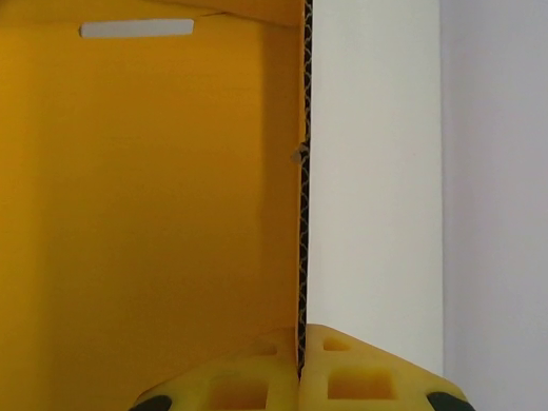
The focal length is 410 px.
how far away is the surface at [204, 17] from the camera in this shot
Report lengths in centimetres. Approximately 13.0cm.
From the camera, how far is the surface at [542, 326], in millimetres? Approximately 428mm.
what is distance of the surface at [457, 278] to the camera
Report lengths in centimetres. Approximately 48.8cm.
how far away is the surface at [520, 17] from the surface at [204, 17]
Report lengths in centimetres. Approximately 42.4cm.
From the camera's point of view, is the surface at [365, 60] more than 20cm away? Yes.
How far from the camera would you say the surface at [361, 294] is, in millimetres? Approximately 322mm.
